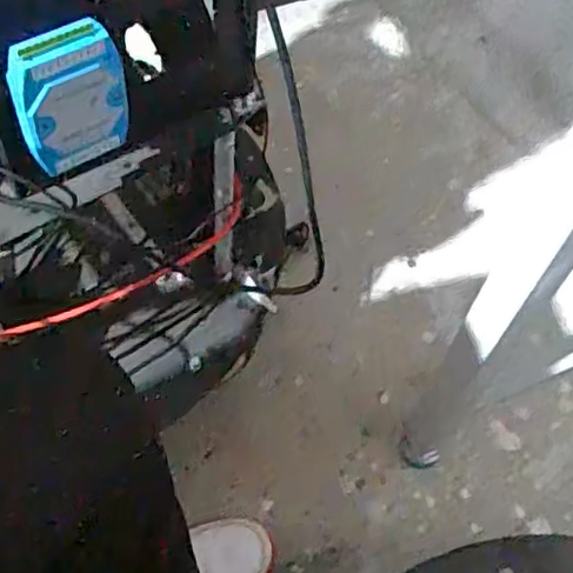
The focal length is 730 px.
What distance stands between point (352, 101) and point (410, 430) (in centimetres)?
58.0

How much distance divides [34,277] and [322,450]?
449 mm

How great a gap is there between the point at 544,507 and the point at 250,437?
13.98 inches

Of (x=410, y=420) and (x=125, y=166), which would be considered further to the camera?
(x=410, y=420)

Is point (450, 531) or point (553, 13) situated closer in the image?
point (450, 531)

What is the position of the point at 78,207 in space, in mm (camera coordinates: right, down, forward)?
(-161, -62, 563)

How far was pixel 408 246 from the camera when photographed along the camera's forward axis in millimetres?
1082

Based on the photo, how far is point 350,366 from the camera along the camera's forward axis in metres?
0.97

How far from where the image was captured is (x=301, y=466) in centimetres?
90.2

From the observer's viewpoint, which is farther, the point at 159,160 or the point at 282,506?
the point at 282,506

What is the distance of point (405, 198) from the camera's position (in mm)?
1141

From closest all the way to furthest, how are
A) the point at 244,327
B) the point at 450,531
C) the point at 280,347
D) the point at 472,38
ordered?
the point at 244,327, the point at 450,531, the point at 280,347, the point at 472,38

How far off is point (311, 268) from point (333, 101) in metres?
0.36

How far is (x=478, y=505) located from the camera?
2.967ft

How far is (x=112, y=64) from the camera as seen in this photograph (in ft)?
1.48

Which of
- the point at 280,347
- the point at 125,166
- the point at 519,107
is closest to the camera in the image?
the point at 125,166

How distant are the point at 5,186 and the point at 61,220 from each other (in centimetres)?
5.0

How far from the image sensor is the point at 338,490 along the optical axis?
0.89 metres

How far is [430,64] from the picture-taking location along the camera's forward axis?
50.97 inches

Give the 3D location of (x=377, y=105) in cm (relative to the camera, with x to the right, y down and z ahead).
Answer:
(15.8, -31.5, 123.8)

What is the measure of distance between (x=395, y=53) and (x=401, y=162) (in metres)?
0.28

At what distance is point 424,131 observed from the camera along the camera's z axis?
1.21m

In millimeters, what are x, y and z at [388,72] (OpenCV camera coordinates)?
(187, -390, 1287)
